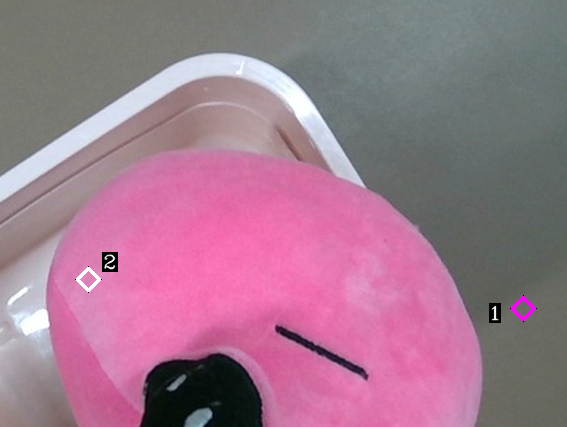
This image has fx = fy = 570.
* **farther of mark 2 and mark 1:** mark 1
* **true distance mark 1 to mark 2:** 39 centimeters
